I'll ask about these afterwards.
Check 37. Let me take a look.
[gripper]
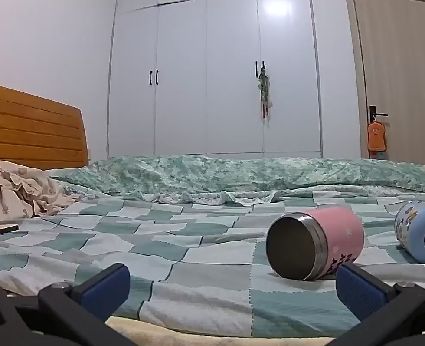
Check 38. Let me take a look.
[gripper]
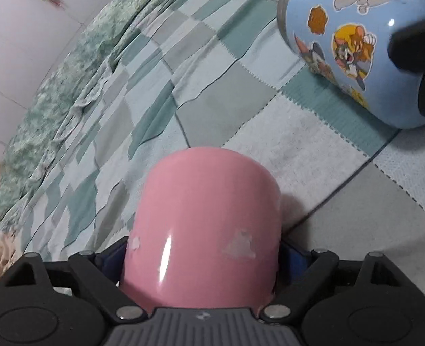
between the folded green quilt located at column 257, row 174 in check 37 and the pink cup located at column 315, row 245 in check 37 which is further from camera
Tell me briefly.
Farther: the folded green quilt

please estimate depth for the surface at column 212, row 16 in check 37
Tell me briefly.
Estimated at 2.52 metres.

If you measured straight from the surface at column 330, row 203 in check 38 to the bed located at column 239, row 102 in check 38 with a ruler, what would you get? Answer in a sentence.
The distance is about 0.14 metres.

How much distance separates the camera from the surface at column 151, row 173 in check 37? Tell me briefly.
1.39 metres or so.

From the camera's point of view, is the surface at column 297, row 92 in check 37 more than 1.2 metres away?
yes

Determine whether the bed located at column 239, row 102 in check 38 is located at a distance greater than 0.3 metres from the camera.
no

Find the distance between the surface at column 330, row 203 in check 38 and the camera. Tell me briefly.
Around 0.14 metres.

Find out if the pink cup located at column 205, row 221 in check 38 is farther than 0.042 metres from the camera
yes

